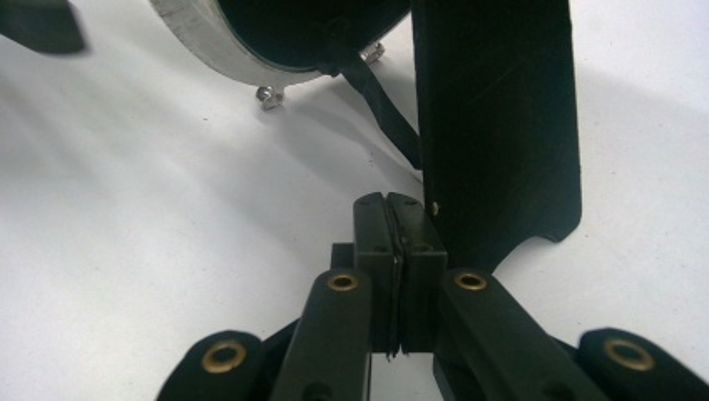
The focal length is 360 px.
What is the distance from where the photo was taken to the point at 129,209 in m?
0.133

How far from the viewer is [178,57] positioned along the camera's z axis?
0.599 feet

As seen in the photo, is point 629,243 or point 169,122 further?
point 169,122

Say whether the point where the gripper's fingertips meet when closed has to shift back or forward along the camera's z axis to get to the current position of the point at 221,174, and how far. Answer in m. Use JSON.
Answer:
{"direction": "forward", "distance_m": 0.030}

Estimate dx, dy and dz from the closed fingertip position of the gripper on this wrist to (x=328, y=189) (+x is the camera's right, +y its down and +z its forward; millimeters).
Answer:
(-18, -11, 26)

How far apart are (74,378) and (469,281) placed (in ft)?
0.365

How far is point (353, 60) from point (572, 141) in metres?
0.078

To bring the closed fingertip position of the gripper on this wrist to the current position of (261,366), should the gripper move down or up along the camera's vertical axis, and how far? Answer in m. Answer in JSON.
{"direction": "down", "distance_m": 0.017}

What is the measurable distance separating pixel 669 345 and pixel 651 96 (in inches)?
4.73

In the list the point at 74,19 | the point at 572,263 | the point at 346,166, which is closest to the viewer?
the point at 74,19

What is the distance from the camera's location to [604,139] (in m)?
0.155

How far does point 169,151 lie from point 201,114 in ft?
0.075

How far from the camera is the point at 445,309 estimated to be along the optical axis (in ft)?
0.213

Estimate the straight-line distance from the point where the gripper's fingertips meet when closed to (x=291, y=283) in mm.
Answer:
36

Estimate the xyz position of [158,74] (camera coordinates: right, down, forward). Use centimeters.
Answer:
(-9.5, -6.1, 17.5)

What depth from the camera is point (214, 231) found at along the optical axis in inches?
5.06

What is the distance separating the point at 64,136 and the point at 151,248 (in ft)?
0.242

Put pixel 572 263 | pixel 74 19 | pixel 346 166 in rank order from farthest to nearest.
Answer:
1. pixel 346 166
2. pixel 572 263
3. pixel 74 19

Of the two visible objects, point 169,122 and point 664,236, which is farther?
point 169,122

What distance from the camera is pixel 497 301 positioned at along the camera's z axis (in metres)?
0.062

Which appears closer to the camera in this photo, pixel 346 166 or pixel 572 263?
pixel 572 263

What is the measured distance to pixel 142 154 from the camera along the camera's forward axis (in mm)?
148

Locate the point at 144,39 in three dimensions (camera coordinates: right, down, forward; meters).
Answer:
(-0.111, -0.085, 0.191)

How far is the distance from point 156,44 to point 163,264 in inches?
5.10

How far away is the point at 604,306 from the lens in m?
0.115

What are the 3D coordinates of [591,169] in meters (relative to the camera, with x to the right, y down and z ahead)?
(0.096, -0.012, 0.146)

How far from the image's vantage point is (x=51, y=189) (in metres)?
0.137
